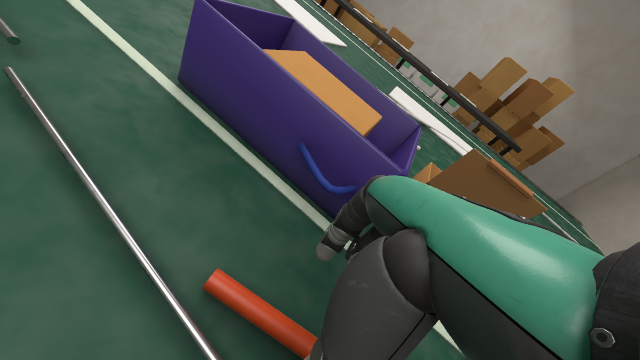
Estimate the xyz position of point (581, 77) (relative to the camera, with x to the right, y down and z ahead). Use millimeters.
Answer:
(4986, -1954, 4782)

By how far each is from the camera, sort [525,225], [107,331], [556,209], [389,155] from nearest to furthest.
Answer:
[525,225], [107,331], [389,155], [556,209]

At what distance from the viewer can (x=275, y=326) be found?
218 millimetres

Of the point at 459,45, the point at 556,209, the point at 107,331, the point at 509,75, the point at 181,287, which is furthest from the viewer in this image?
the point at 459,45

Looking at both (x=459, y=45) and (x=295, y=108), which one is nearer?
(x=295, y=108)

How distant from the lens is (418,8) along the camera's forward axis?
211.54 inches

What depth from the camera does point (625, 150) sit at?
494.0 centimetres

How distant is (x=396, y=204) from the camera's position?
4.51 inches

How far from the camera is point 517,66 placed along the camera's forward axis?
12.842 feet

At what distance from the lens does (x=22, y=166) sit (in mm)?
212

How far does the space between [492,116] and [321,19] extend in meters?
4.20

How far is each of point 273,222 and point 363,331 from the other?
237 mm

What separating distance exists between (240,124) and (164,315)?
0.851ft

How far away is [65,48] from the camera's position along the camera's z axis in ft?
1.05

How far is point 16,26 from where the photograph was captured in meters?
0.30

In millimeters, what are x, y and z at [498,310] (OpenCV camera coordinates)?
(43, 31, 60)

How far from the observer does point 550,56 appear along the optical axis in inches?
190.53

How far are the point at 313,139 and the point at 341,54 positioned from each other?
1.00m

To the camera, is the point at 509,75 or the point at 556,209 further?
the point at 509,75

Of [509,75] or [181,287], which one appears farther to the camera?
[509,75]

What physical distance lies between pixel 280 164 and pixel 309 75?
0.508 ft

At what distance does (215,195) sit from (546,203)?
191.4 cm

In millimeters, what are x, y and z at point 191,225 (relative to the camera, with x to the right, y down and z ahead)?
(-132, 47, 257)
